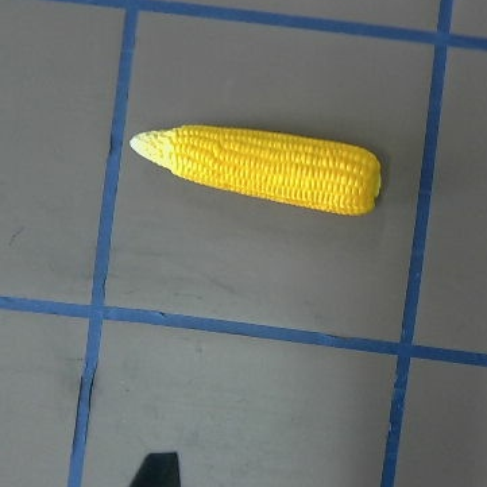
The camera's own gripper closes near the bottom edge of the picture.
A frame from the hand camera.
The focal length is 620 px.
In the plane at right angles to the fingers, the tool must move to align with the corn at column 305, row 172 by 0.020 m to the left and 0.076 m up.
